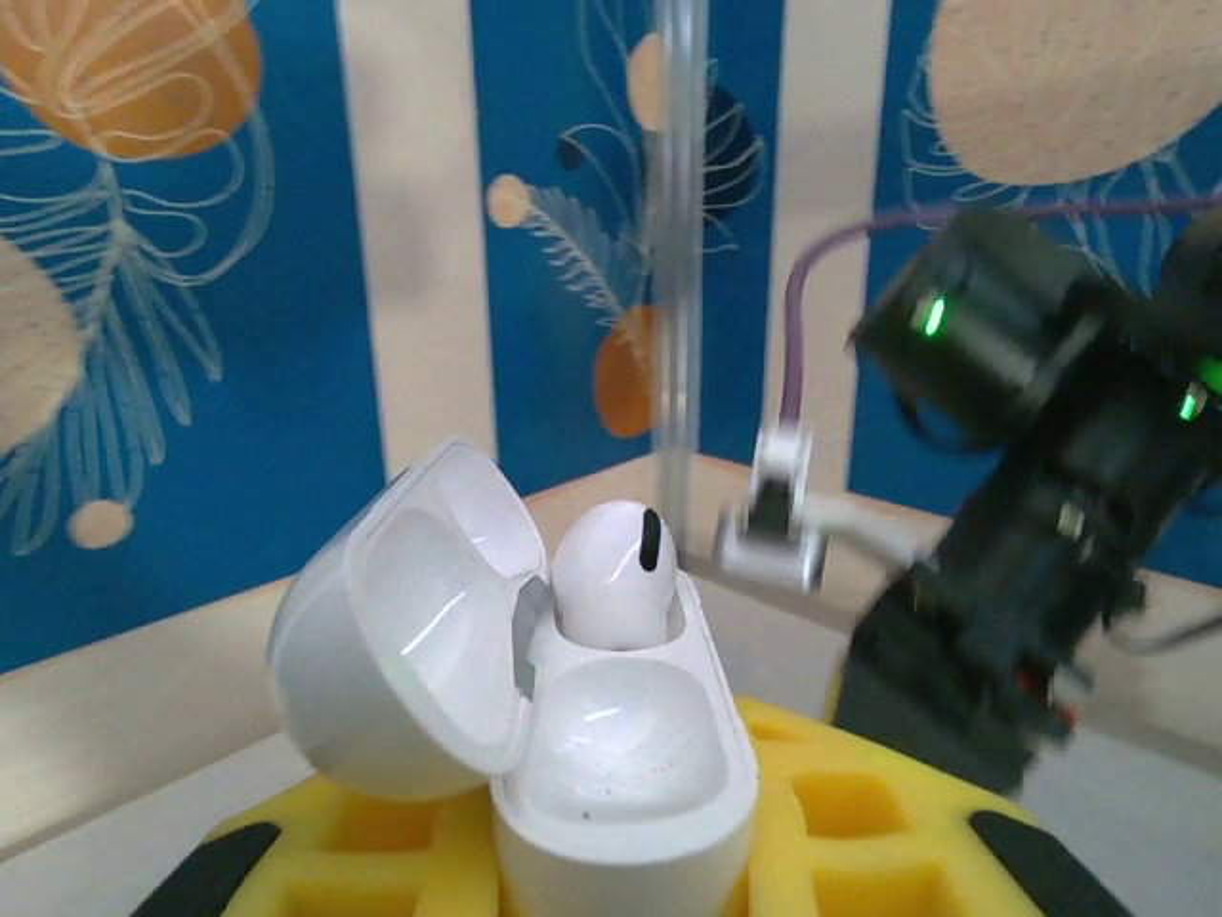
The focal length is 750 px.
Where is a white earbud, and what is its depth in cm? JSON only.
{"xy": [617, 564], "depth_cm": 8.1}
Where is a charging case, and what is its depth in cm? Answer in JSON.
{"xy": [430, 679], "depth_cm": 5.3}
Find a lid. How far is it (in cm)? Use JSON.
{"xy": [375, 715], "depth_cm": 4.8}
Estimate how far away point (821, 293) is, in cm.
80.4
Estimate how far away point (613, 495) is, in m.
0.939
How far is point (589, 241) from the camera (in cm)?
82.1
